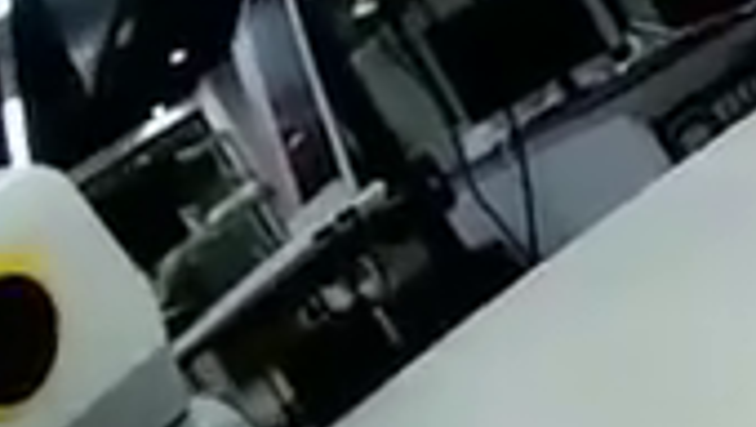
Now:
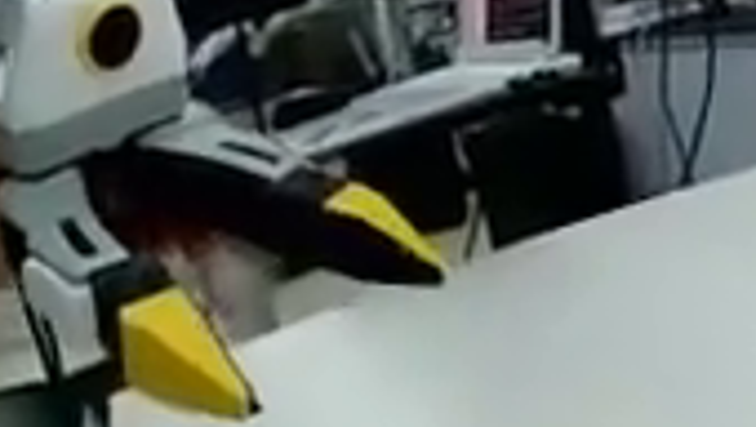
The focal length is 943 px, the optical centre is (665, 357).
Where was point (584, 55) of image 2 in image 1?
[388, 181]
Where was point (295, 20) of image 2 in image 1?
[186, 255]
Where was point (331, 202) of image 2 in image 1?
moved
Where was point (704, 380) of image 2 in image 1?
out of view
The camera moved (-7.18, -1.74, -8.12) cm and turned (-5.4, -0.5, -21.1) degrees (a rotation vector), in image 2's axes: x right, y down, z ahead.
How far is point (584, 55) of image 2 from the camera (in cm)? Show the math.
Same point in image 1: (388, 181)
Lens distortion: too large to triangulate
Estimated depth: about 85.5 cm
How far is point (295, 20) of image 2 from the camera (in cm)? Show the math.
Same point in image 1: (186, 255)
Lens distortion: too large to triangulate
Estimated depth: about 372.0 cm
